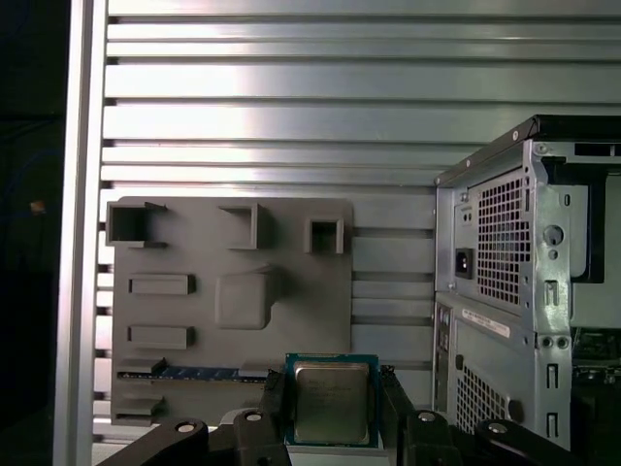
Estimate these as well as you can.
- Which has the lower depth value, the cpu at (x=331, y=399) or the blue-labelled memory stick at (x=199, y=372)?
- Should be the cpu.
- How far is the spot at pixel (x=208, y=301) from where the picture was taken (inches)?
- Maybe 13.7 inches.
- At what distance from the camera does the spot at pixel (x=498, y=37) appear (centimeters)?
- The spot at pixel (x=498, y=37) sits about 35.1 centimeters away.
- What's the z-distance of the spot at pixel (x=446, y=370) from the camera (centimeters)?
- About 30.0 centimeters.
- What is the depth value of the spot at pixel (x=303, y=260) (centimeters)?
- I'd estimate 34.7 centimeters.
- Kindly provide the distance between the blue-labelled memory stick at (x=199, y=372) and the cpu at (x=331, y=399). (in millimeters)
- Looks like 223 millimeters.
